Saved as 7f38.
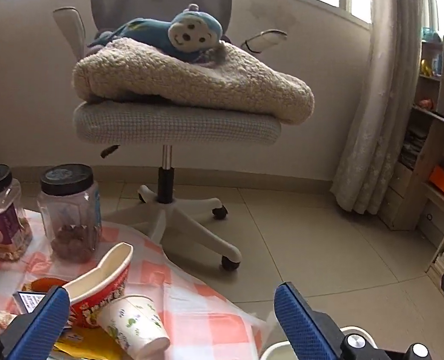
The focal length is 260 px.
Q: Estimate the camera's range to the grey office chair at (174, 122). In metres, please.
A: 0.474
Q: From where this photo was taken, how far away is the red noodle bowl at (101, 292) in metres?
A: 0.276
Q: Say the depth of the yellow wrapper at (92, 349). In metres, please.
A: 0.253
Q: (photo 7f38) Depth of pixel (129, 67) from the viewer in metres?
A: 0.439
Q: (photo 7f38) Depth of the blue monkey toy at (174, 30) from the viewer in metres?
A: 0.496
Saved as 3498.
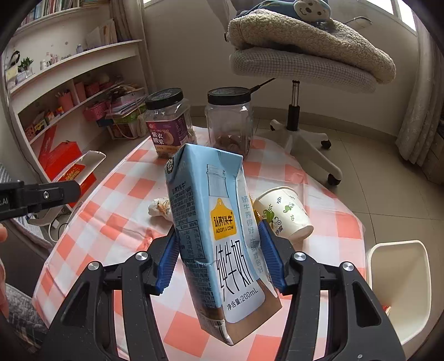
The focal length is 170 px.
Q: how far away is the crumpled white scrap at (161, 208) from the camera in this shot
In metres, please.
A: 0.280
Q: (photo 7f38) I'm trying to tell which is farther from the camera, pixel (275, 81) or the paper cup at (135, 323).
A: pixel (275, 81)
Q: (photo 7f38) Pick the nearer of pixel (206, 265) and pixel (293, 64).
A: pixel (206, 265)
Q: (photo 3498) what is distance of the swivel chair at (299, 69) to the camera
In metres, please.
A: 0.308
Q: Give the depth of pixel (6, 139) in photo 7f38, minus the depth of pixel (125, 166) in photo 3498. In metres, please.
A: 0.572
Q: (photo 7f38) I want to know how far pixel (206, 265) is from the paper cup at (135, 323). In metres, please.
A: 0.578
